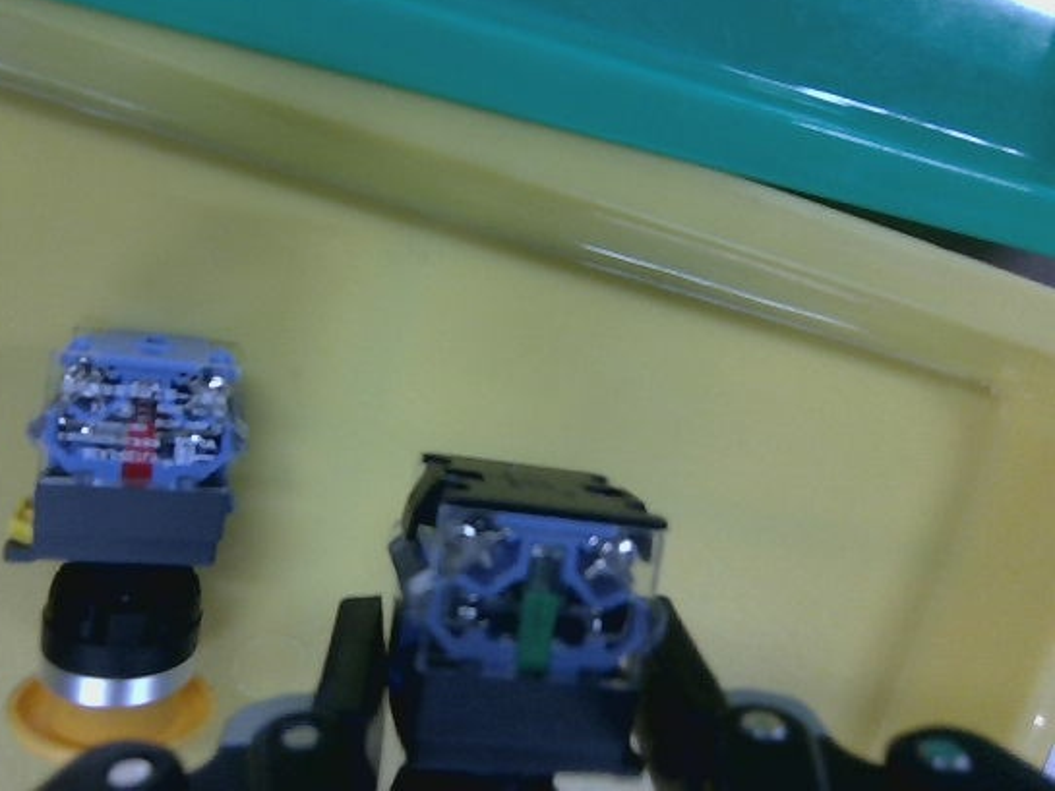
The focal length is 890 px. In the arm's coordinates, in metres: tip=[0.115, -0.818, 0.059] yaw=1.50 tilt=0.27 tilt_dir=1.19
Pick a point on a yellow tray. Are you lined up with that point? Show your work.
Yellow tray: pixel (815, 385)
Where the gripper would land: (507, 656)
Error right in the picture ≈ 0.096 m
Error up in the picture ≈ 0.031 m
Picture right, in the arm's axes = (cos(yaw), sin(yaw)) = (cos(1.50), sin(1.50)) = (0.071, 0.997)
Picture up, in the arm's axes = (-sin(yaw), cos(yaw)) = (-0.997, 0.071)
Move = error right × picture right + error up × picture up = 0.096 × (0.071, 0.997) + 0.031 × (-0.997, 0.071) = (-0.024, 0.098) m
New position = tip + move = (0.115, -0.818) + (-0.024, 0.098) = (0.091, -0.720) m
Length of the move = √((-0.024)² + 0.098²) = 0.101 m
Lined up (within 0.02 m)? 0.101 ≥ 0.02, so no
